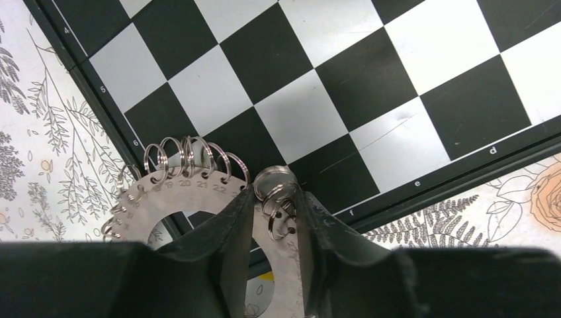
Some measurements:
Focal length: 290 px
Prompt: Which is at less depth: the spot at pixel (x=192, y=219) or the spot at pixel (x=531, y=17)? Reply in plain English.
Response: Of the spot at pixel (x=192, y=219) and the spot at pixel (x=531, y=17), the camera is closer to the spot at pixel (x=531, y=17).

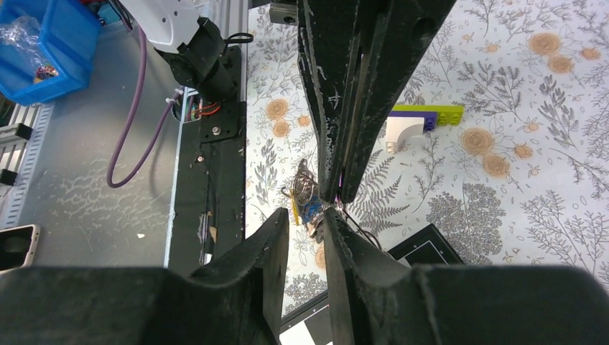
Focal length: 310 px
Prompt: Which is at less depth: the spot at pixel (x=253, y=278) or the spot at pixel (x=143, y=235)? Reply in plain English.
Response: Of the spot at pixel (x=253, y=278) and the spot at pixel (x=143, y=235), the camera is closer to the spot at pixel (x=253, y=278).

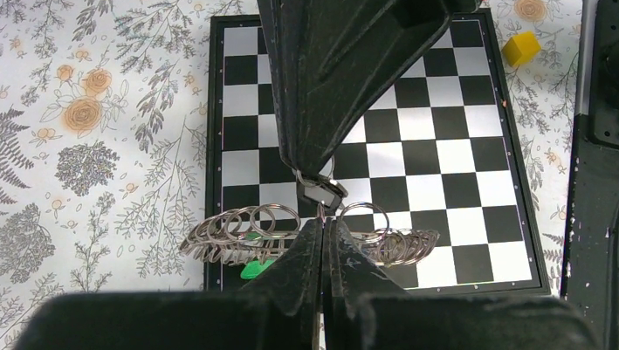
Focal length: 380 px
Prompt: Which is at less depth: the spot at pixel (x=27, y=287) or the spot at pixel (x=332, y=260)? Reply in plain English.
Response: Of the spot at pixel (x=27, y=287) and the spot at pixel (x=332, y=260), the camera is closer to the spot at pixel (x=332, y=260).

